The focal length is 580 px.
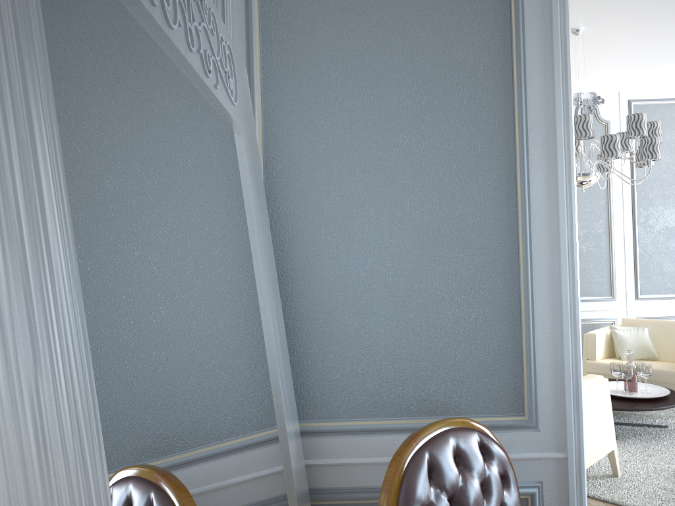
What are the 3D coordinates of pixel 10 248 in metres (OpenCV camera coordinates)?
(-0.18, 0.00, 0.33)

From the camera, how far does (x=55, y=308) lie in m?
0.37

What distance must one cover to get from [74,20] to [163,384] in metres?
0.35

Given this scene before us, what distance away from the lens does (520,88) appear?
5.60 feet

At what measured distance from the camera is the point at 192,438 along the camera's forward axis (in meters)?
0.66

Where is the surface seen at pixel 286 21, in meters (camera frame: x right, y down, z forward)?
(-0.15, -0.65, 1.72)

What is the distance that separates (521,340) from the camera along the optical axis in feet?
5.64

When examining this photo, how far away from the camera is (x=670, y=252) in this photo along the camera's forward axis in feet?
17.6

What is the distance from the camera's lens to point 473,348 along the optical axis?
1712 mm

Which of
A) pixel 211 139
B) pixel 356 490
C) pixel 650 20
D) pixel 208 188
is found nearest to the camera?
pixel 208 188

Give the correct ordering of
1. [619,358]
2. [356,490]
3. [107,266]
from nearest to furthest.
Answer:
[107,266] < [356,490] < [619,358]

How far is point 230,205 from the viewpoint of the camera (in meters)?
1.14

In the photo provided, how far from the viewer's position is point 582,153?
3.75 metres

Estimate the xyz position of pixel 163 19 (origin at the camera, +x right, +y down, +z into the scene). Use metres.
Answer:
(-0.23, -0.30, 0.78)

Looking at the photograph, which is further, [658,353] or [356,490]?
[658,353]

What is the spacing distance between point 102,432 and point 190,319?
29 cm

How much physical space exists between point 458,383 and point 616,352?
3.66 metres

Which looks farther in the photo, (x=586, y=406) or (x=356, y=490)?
(x=586, y=406)

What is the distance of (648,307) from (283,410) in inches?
195

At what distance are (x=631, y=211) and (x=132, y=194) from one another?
220 inches

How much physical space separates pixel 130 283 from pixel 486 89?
1423 mm

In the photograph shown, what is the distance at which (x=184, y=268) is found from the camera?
737 mm
